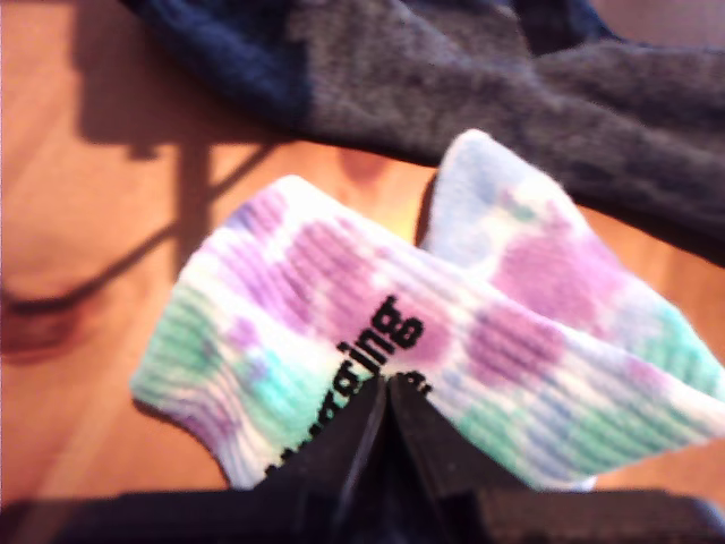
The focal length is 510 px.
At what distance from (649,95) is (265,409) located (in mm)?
151

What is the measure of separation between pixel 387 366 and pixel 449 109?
88 mm

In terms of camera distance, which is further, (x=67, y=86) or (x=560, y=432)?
(x=67, y=86)

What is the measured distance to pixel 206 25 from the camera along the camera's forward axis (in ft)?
0.49

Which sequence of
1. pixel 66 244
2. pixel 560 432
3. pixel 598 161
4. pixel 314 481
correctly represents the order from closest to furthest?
1. pixel 314 481
2. pixel 560 432
3. pixel 66 244
4. pixel 598 161

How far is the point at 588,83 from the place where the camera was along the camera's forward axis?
0.546 ft

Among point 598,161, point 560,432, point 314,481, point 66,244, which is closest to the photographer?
point 314,481

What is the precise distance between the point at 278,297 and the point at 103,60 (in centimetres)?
9.4

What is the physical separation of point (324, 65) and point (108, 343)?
101 mm

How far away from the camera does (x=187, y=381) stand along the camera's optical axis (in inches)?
4.89

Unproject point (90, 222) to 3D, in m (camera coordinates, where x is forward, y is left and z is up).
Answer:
(0.142, 0.078, 0.016)

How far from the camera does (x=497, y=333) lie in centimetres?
12.4

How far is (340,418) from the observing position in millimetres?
105

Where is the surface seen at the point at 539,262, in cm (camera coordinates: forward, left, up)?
(14.3, -4.6, 0.6)

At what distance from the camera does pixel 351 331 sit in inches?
5.01

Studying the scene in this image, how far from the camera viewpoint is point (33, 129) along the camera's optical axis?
146 millimetres

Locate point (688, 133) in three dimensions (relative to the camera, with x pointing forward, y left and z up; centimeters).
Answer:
(16.6, -10.1, 4.8)

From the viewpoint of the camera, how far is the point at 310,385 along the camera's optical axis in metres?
0.12

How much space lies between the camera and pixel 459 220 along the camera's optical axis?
0.479ft

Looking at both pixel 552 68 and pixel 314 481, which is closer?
pixel 314 481

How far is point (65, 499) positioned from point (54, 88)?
114mm
